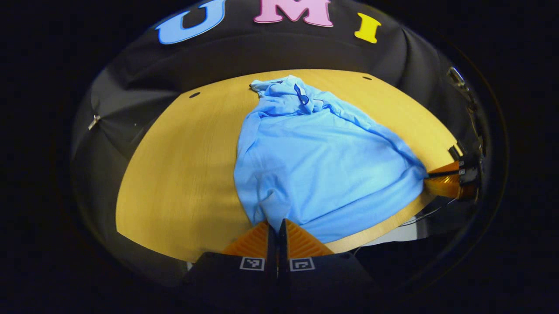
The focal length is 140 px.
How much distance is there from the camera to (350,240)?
0.123 metres

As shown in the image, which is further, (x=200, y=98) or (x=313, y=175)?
(x=200, y=98)

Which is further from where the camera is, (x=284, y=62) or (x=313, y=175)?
(x=284, y=62)

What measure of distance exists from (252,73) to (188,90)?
34.6cm

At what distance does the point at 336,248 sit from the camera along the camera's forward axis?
0.120 meters

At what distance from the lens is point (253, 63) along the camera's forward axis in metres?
0.494

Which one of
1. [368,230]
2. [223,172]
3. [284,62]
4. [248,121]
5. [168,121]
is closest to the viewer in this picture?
[368,230]

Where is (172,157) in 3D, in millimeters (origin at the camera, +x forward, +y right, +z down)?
(238, -227, -4)

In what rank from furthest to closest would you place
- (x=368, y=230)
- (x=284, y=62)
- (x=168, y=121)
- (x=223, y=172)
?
1. (x=284, y=62)
2. (x=168, y=121)
3. (x=223, y=172)
4. (x=368, y=230)

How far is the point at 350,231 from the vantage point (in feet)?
0.419

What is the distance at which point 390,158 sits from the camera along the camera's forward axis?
17.3 cm

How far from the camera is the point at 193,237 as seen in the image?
5.33 inches

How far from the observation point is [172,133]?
11.80 inches

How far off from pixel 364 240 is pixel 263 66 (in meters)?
0.749

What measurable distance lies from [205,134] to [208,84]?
1.631 ft

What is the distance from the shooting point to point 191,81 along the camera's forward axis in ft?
1.603

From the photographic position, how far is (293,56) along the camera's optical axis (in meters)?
0.470

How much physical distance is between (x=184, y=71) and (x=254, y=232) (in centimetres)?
74.3

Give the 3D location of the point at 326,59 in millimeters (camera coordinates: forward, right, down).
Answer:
(480, 234, -553)

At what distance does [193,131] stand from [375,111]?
18.26 inches

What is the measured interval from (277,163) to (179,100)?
63.9 centimetres

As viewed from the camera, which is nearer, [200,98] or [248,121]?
[248,121]

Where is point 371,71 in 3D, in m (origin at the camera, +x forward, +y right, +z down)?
(0.523, 0.553, -0.588)
